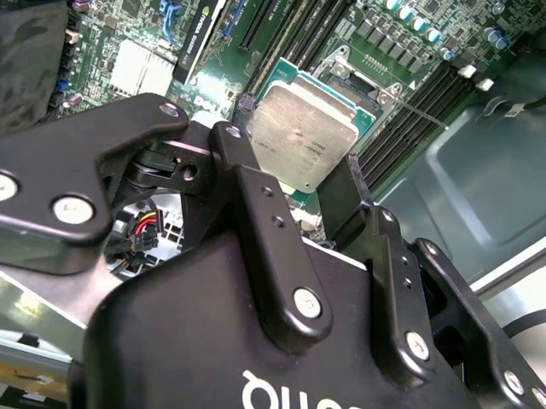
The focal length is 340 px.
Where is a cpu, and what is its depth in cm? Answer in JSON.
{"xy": [300, 137], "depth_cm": 14.2}
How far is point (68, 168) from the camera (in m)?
0.067
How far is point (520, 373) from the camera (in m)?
0.089
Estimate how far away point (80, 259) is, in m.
0.061
